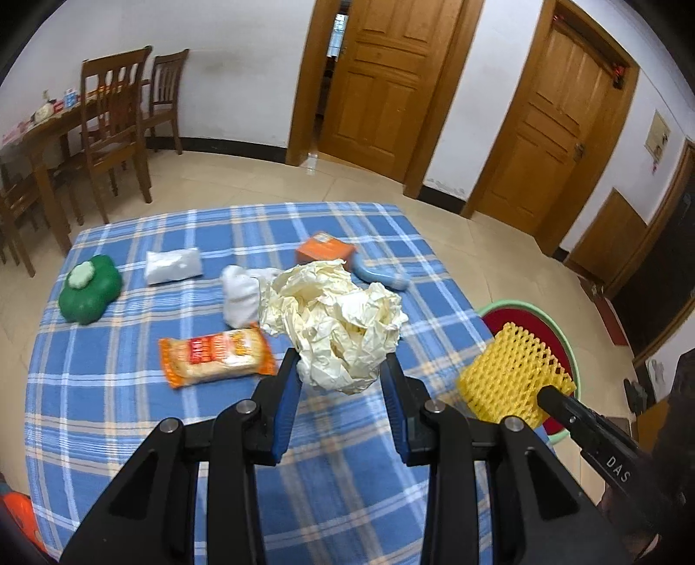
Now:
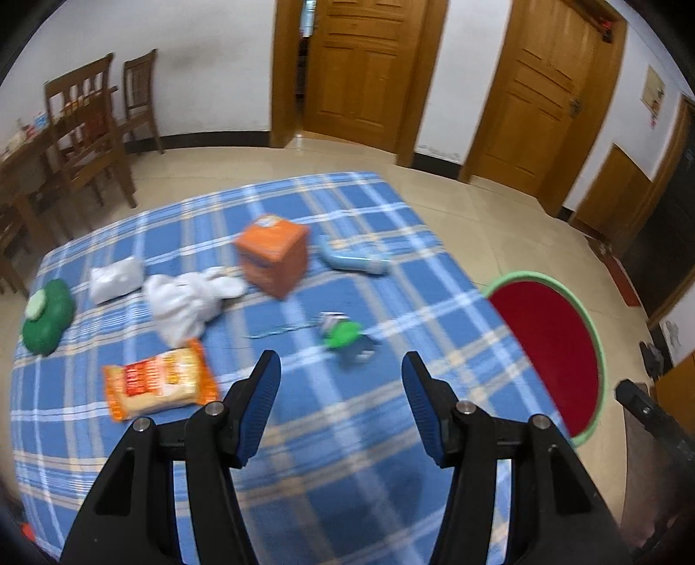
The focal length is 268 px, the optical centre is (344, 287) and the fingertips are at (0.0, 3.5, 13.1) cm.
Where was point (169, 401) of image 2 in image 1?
[232, 370]
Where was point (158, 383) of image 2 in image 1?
[225, 354]
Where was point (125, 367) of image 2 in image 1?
[188, 339]
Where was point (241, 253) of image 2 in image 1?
[301, 259]
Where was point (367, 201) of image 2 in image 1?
[390, 230]
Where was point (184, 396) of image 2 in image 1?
[248, 366]
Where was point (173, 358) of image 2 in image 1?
[239, 335]
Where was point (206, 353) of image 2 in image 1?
[265, 335]
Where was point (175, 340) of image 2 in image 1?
[239, 322]
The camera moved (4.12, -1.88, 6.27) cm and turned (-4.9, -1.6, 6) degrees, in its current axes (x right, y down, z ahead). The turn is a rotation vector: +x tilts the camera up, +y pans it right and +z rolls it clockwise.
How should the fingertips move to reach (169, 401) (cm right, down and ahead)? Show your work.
Same point in image 1: (232, 370)
Lens distortion: too large to triangulate
Depth by eye: about 14.0 cm
Right of the camera: about -11.8 cm
Down from the camera: about 7.6 cm
From the fingertips = (right, down, depth) - fingertips = (-11.8, 7.6, 14.0) - (0.0, 3.5, 13.1) = (-11.8, 4.1, 0.9) cm
Between the fingers? no
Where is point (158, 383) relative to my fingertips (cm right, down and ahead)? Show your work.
Same point in image 1: (225, 354)
Lens distortion: too large to triangulate
Depth by eye: about 14.1 cm
Right of the camera: about -12.7 cm
Down from the camera: about 6.5 cm
From the fingertips = (right, down, depth) - fingertips = (-12.7, 6.5, 14.1) - (0.0, 3.5, 13.1) = (-12.7, 3.0, 1.0) cm
Between the fingers? no
